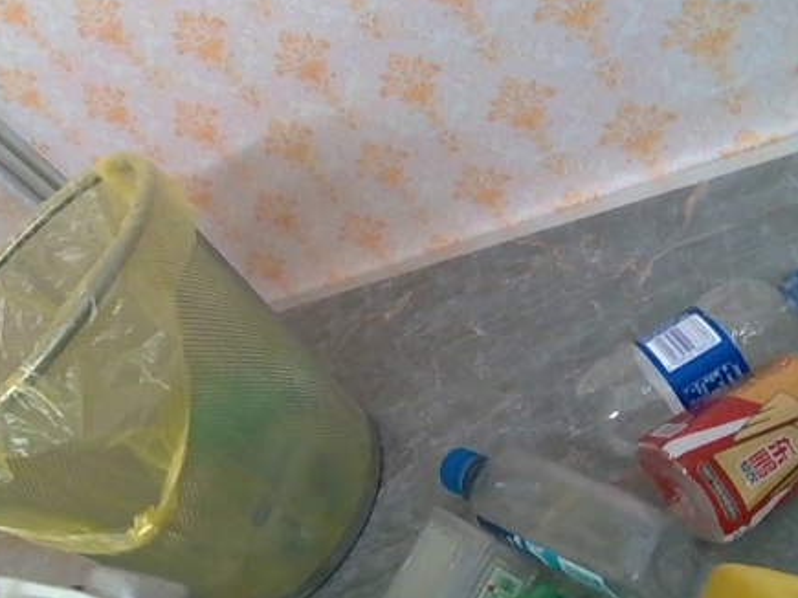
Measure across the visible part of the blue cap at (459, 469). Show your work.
Actual size ≈ 2.9 cm
Endpoints: (449, 488), (470, 450)
Apparent size = √((470 − 449)² + (488 − 450)²) = 43 px
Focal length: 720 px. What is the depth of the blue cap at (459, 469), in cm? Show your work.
Distance = focal length × actual size / apparent size = 720 × 2.9 / 43 = 48.6 cm
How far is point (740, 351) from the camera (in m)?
0.395
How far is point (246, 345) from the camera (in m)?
0.476
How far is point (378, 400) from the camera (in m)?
0.624
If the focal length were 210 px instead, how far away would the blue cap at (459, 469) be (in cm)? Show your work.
Distance = focal length × actual size / apparent size = 210 × 2.9 / 43 = 14.2 cm
